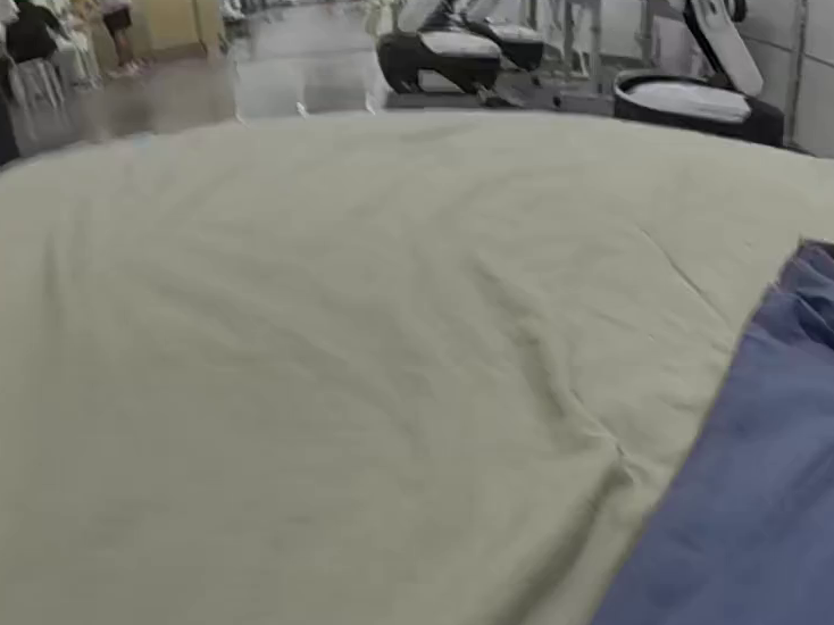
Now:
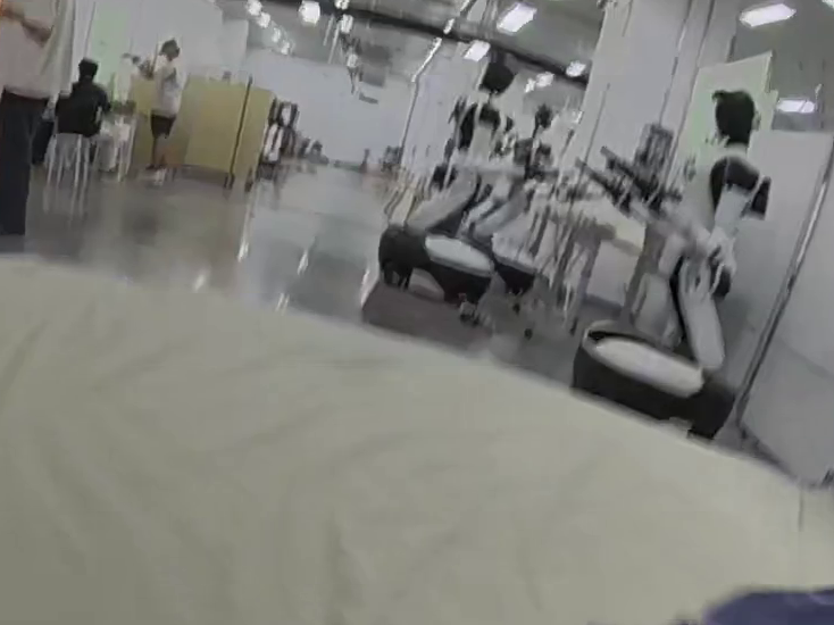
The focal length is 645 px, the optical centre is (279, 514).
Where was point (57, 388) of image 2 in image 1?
[132, 232]
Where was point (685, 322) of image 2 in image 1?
[713, 51]
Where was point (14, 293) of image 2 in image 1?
[47, 183]
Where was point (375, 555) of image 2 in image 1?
[527, 276]
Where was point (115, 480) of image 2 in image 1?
[233, 280]
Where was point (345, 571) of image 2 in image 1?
[506, 295]
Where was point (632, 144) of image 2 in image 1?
out of view
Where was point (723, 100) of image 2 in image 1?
out of view
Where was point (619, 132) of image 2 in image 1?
out of view
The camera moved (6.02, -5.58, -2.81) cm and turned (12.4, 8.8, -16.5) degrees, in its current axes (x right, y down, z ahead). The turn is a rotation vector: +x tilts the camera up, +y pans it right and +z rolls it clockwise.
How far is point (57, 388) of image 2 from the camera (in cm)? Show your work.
Same point in image 1: (132, 232)
Lens distortion: too large to triangulate
Estimated depth ≈ 60.9 cm
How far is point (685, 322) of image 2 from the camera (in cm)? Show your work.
Same point in image 1: (713, 51)
Lens distortion: too large to triangulate
Estimated depth ≈ 236.9 cm
